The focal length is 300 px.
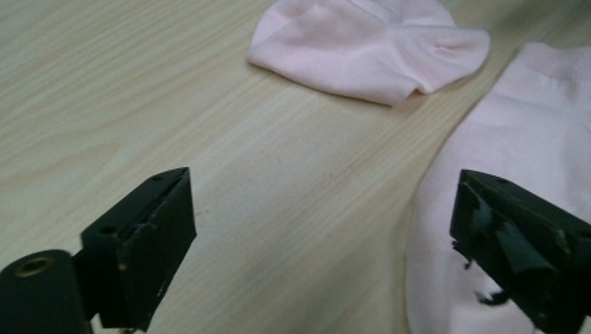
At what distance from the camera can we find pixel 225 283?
127 mm

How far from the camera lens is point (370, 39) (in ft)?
0.57

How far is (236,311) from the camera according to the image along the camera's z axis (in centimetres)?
12.3

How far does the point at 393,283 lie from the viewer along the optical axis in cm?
12.7

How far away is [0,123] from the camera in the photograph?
0.16m

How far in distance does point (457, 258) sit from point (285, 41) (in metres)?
0.14

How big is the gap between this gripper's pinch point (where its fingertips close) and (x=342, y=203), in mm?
32

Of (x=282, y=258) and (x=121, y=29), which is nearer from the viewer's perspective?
(x=282, y=258)

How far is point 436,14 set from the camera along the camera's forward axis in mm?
189

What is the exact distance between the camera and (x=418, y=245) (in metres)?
0.13

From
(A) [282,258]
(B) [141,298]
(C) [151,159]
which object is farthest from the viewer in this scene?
(C) [151,159]

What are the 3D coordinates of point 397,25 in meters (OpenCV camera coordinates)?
(0.060, -0.083, 0.177)

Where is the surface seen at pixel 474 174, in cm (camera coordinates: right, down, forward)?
(5.2, 0.2, 8.7)

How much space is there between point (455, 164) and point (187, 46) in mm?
165

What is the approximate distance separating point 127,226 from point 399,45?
16.7cm

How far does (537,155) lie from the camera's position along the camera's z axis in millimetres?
145

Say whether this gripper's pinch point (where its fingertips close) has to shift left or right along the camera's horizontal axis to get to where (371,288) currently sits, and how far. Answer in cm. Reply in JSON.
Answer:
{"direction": "right", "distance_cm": 2.2}

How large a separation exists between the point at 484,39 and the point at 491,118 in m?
0.05

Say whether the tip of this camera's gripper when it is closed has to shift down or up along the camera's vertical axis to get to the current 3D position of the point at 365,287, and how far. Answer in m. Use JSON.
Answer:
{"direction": "down", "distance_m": 0.043}

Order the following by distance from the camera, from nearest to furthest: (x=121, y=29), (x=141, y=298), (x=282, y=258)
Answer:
(x=141, y=298) < (x=282, y=258) < (x=121, y=29)

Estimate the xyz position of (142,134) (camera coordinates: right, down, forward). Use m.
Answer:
(-0.081, -0.017, 0.159)

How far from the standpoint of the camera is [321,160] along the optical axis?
152 mm

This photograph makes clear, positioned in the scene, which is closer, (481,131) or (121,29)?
(481,131)

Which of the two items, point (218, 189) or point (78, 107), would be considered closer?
point (218, 189)

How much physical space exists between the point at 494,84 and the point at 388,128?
0.235 feet

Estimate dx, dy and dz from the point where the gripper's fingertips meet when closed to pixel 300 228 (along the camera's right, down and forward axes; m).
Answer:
(-0.007, 0.020, 0.023)

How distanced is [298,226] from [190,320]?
5.9cm
